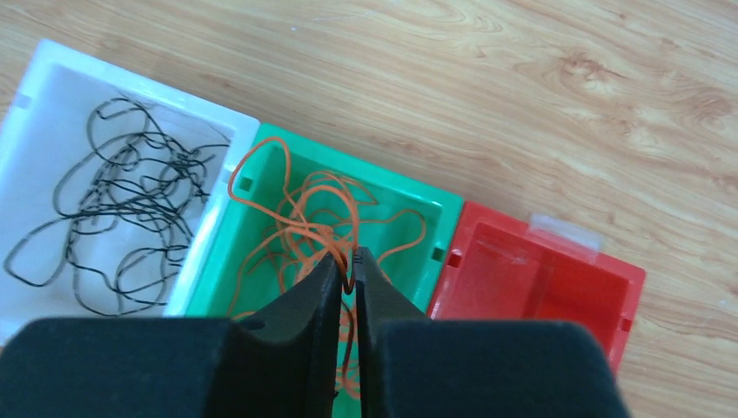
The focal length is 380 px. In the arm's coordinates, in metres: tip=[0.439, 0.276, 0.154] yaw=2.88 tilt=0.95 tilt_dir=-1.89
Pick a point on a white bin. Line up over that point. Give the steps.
White bin: pixel (70, 83)
Where the gripper would land: (342, 247)
Gap right in the picture ~ -0.153 m
Gap up in the picture ~ 0.092 m
Picture right, in the arm's axes = (cos(yaw), sin(yaw)) = (cos(2.88), sin(2.88)) = (-0.966, 0.259)
Picture up, in the arm's axes = (-sin(yaw), cos(yaw)) = (-0.259, -0.966)
Move = gap right * picture right + gap up * picture up = -0.153 * (-0.966, 0.259) + 0.092 * (-0.259, -0.966) = (0.124, -0.128) m
New position = tip + move = (0.439, 0.276) + (0.124, -0.128) = (0.563, 0.148) m
Length of the move = sqrt(0.124**2 + (-0.128)**2) = 0.178 m
Lined up already (within 0.02 m)? 0.178 >= 0.02, so no
